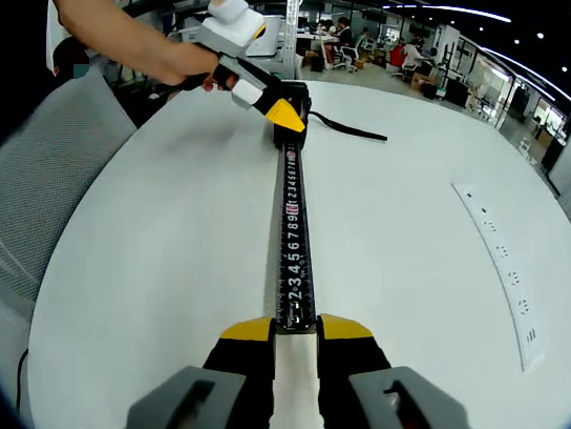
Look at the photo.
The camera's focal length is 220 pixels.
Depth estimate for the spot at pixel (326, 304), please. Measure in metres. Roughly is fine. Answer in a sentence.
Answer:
The depth of the spot at pixel (326, 304) is 0.16 metres.
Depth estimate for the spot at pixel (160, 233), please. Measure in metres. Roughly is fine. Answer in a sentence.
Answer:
The depth of the spot at pixel (160, 233) is 0.20 metres.
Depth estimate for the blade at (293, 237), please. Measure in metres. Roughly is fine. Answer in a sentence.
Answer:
The depth of the blade at (293, 237) is 0.16 metres.
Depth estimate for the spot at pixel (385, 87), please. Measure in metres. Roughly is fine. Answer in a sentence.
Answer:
The depth of the spot at pixel (385, 87) is 3.07 metres.
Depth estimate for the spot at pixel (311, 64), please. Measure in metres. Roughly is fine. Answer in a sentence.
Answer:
The depth of the spot at pixel (311, 64) is 3.40 metres.
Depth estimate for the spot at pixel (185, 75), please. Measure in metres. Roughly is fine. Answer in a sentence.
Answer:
The depth of the spot at pixel (185, 75) is 0.22 metres.
